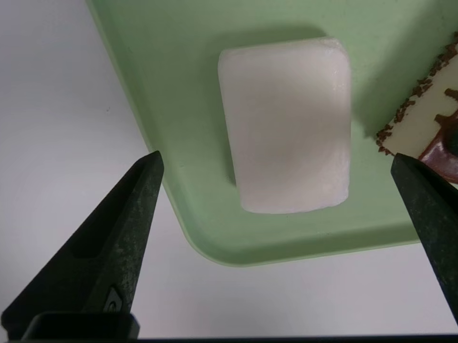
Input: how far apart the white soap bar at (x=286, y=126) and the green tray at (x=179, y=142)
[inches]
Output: approx. 2.7 inches
